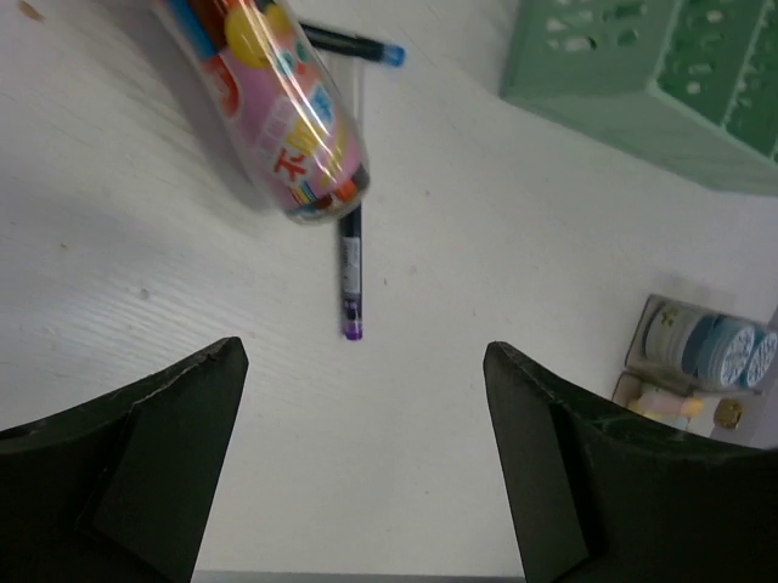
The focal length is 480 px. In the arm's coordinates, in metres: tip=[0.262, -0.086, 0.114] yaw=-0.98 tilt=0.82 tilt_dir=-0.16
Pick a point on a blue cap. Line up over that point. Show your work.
Blue cap: pixel (393, 55)
Spot straight below the gripper: (247, 278)
Gap right in the image ≈ 0.076 m
Gap up in the image ≈ 0.101 m
Image right, in the arm's axes = (cos(yaw), sin(yaw)) = (cos(-0.98), sin(-0.98)) = (0.557, -0.830)
Image up, in the arm's axes = (-sin(yaw), cos(yaw)) = (0.830, 0.557)
Move = gap right × image right + gap up × image up = 0.076 × (0.557, -0.830) + 0.101 × (0.830, 0.557) = (0.126, -0.007) m
Target = tip + move = (0.262, -0.086) + (0.126, -0.007) = (0.388, -0.093) m
Length of the move = √(0.126² + (-0.007)²) = 0.126 m
Lined up before moving (within 0.02 m)? 0.126 ≥ 0.02, so no
